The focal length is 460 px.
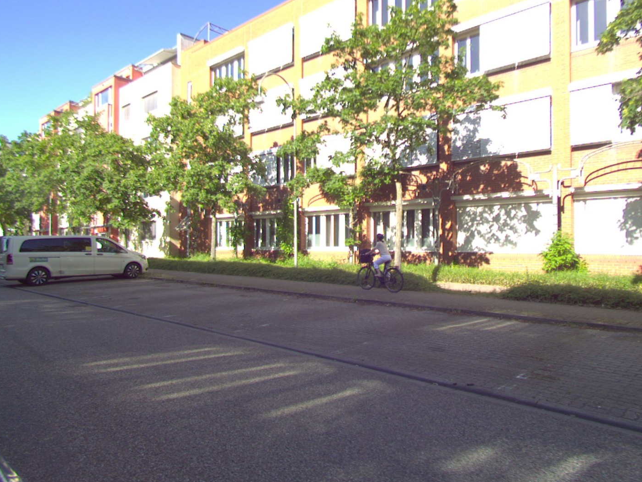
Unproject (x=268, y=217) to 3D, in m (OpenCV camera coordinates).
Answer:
(-3.06, -1.36, 27.37)

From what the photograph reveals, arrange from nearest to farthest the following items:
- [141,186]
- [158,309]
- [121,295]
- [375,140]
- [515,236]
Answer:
[158,309] < [121,295] < [375,140] < [515,236] < [141,186]

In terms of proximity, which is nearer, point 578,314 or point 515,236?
point 578,314

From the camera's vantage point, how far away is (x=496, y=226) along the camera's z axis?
57.7 feet

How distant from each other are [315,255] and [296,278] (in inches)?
273

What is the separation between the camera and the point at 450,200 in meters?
18.6

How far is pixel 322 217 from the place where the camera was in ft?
94.6

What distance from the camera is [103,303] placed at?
12.8 m

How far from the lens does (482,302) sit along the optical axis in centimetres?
1085

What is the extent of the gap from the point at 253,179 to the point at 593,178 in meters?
16.6

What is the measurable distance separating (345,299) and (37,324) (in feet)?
22.0

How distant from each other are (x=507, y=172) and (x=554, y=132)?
2.14 m

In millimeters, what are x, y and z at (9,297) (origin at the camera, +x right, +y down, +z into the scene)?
(-9510, 1670, 14728)

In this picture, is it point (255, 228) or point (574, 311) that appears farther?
point (255, 228)

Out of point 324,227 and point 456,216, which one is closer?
point 456,216

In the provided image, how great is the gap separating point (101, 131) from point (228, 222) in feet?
45.3

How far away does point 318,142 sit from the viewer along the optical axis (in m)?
15.3

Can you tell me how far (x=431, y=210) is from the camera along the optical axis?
19680mm

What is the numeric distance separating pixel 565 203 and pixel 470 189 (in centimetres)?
374

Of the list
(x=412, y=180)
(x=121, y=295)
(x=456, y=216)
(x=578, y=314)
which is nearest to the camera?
(x=578, y=314)

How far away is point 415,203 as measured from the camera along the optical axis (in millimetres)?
19846

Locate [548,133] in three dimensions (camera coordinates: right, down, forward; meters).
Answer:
(8.14, -3.75, 15.75)

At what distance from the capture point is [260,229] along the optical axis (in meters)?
31.3
